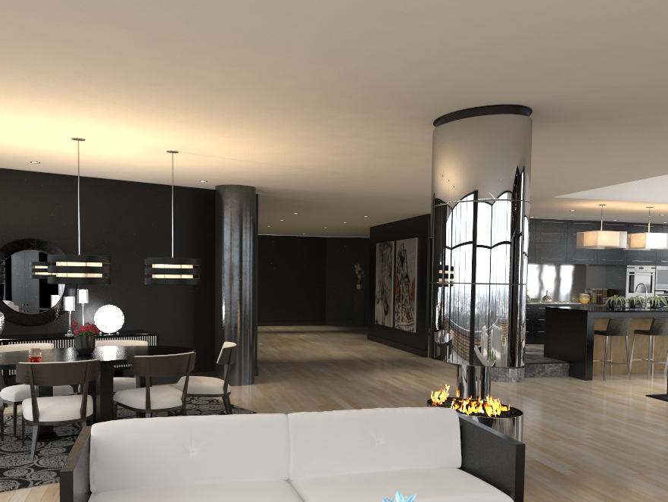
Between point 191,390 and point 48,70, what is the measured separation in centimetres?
344

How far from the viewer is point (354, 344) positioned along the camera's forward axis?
1490 centimetres

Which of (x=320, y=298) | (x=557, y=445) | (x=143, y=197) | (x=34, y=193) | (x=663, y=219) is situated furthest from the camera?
(x=320, y=298)

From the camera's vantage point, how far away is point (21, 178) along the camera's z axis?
823 cm

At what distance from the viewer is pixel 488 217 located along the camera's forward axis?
4744 millimetres

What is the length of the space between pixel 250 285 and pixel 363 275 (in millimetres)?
11352

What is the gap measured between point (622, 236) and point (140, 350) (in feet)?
25.1

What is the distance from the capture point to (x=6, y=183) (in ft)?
26.7

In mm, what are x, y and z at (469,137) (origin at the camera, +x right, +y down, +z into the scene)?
(974, -805, 4858)

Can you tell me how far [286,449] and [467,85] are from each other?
251 centimetres

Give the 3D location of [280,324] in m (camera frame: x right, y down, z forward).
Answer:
(-1.62, 2.24, 20.22)

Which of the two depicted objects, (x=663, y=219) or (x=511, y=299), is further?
(x=663, y=219)

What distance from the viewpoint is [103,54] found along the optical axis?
3882 millimetres

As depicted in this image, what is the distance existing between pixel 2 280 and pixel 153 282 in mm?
1317

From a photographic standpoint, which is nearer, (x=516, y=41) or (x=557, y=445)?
(x=516, y=41)

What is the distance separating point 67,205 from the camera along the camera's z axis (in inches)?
335

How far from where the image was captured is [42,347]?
266 inches

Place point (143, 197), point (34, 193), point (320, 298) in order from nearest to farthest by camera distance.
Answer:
point (34, 193) → point (143, 197) → point (320, 298)

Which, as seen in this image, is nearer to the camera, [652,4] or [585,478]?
[652,4]

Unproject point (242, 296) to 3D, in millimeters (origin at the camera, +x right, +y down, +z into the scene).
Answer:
(-1247, 621, 9168)

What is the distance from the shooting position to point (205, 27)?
344cm

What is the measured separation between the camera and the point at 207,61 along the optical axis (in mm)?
3974

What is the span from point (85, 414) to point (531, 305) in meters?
9.76
